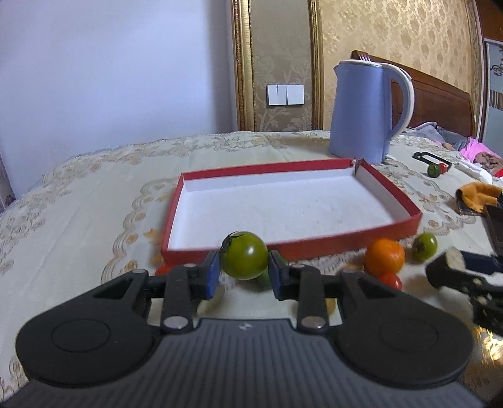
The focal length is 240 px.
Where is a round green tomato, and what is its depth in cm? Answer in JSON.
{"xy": [243, 252], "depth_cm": 14.0}
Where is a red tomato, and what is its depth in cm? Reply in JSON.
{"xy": [395, 279], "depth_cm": 17.7}
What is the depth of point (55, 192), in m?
0.425
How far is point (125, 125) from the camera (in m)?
0.870
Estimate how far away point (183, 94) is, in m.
0.894
